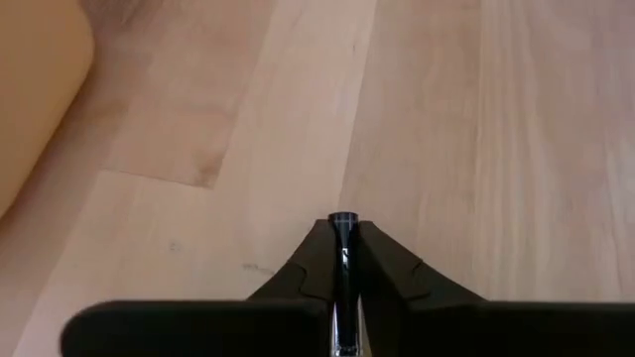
- Any idea how far the spot at (615,85) is from the spot at (232,282)? (in centimetres) Reply in plain English.
- Roughly 15.9 centimetres.
- Estimate the true distance between the spot at (190,77) and the spot at (389,188). (in centimetres) Reply in plain English.
- Looks like 9.1 centimetres.
- How far from the camera would you say the spot at (615,85) is? (in centimetres) Reply in plain English.
- About 12.3 centimetres.
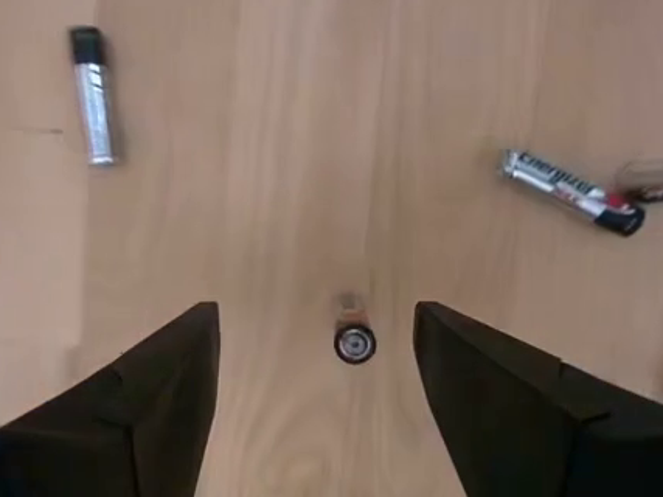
- Any idea how far the spot at (593,297) is from the spot at (109,289)? (in centimetres) Reply in plain English.
- Roughly 15.4 centimetres.
- Estimate the true distance between the spot at (567,306) and the spot at (28,30). (in centimetres) Reply in plain English.
- Looks like 19.3 centimetres.
- How far from the camera would you say the spot at (567,306) is? (in centimetres) Reply in plain English.
- About 16.5 centimetres.
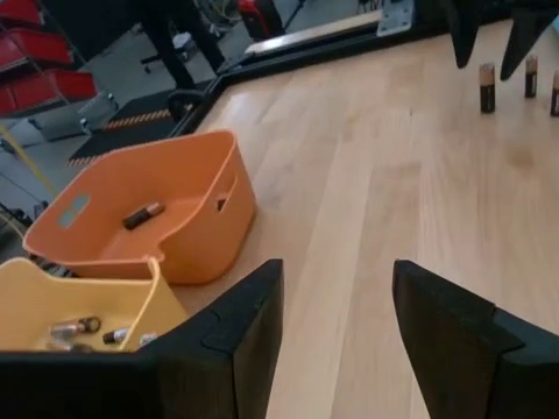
- Any idea how far the spot at (383,342) is from the spot at (162,90)? (in centimetres) Reply in plain English.
- Roughly 386.5 centimetres.
- Estimate the true distance between the spot at (437,247) and the spot at (475,334). (in centimetres) Reply in plain English.
- Looks like 23.2 centimetres.
- How far from the camera would you say the spot at (437,247) is? (in centimetres) Reply in plain English.
- About 27.9 centimetres.
